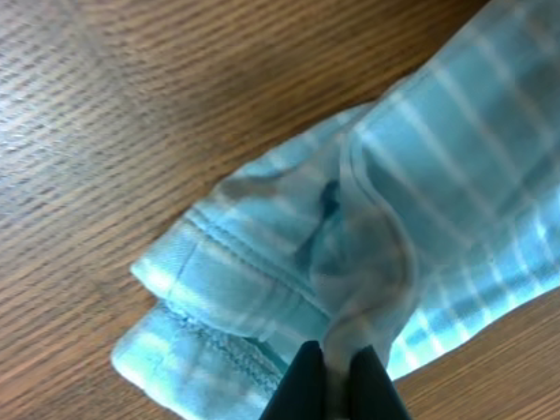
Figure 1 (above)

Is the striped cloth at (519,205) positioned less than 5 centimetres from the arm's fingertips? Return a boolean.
False
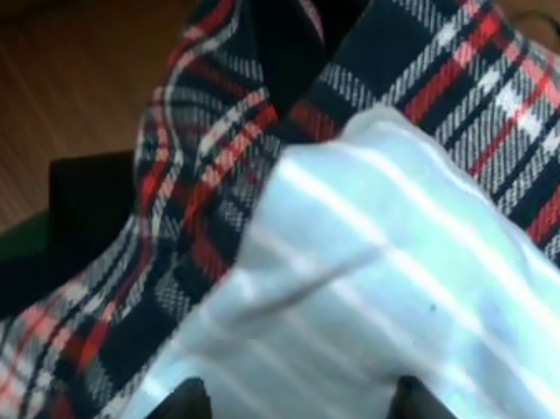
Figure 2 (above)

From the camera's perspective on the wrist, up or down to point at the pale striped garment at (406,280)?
Up.
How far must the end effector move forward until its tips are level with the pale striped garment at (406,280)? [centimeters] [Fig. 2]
0.6 centimetres.
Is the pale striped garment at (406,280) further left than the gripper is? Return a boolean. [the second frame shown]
False
